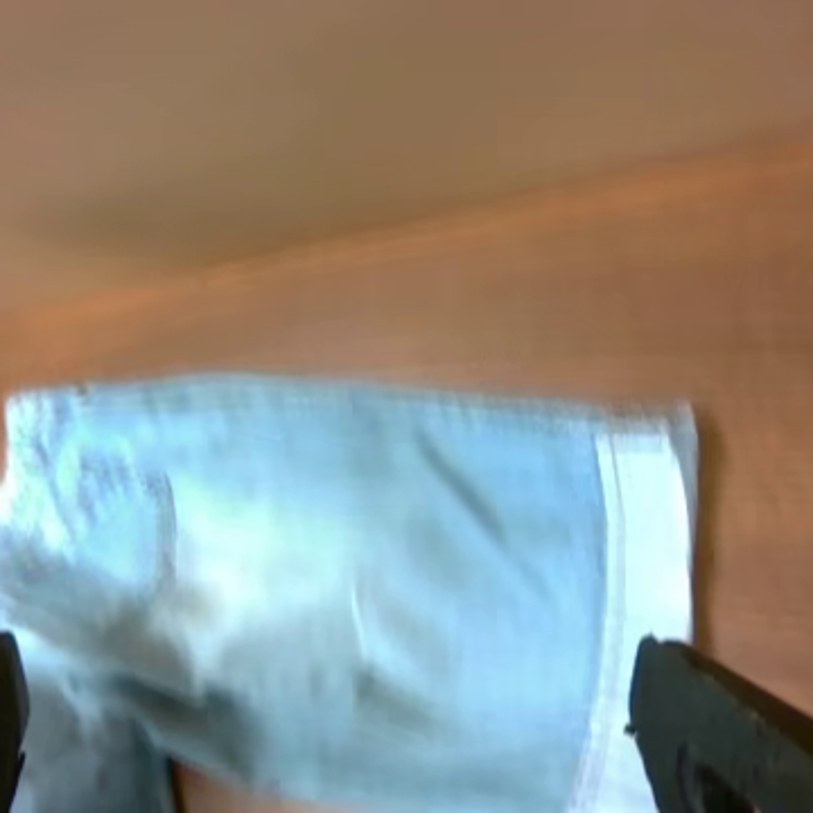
how much further forward from the gripper tips to the denim @ column 330, row 579
Report lengths in mm. A rough figure will do.

Roughly 253 mm.

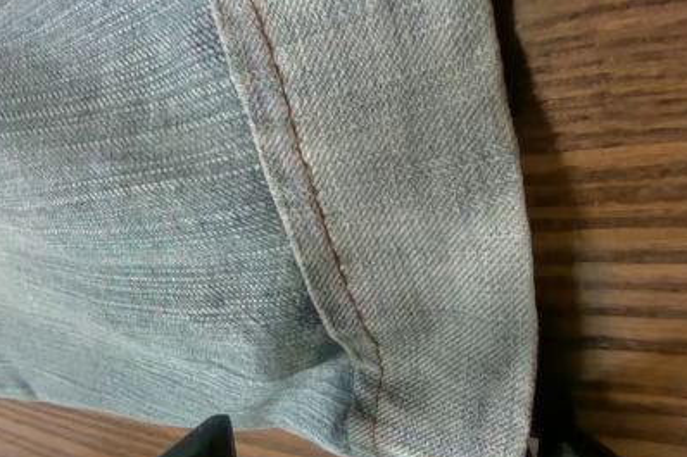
how much further forward from the gripper tips to the denim @ column 192, row 230
Report lengths in mm. A rough figure will do.

Roughly 21 mm.

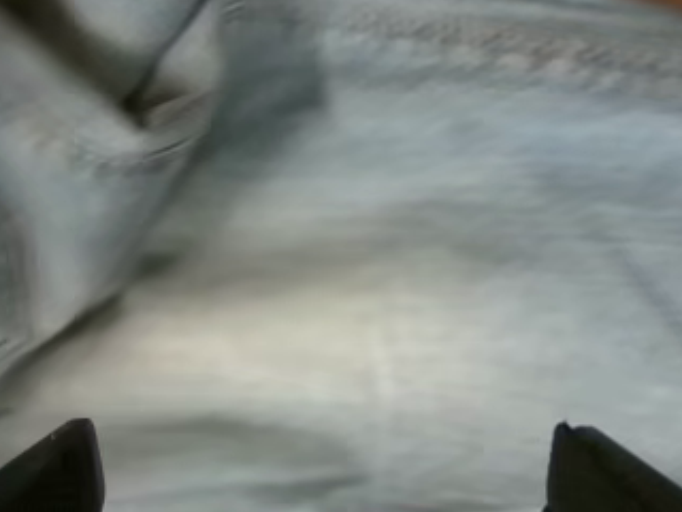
how much further forward from the gripper tips to the denim @ column 269, row 184
Report lengths in mm. A rough figure will do.

Roughly 157 mm.

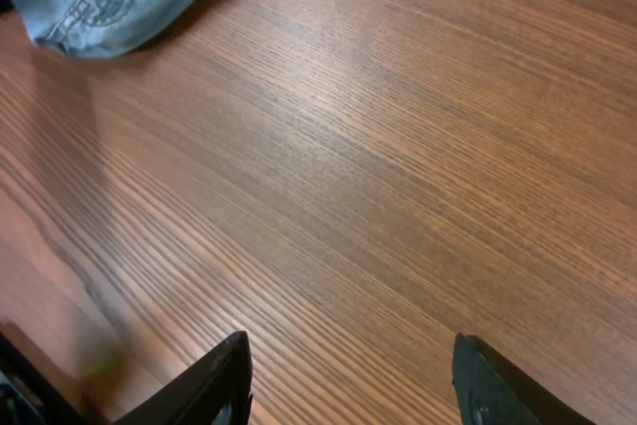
how much further forward from the gripper tips to the denim @ column 87, row 28
Report lengths in mm. A rough figure will do.

Roughly 300 mm.

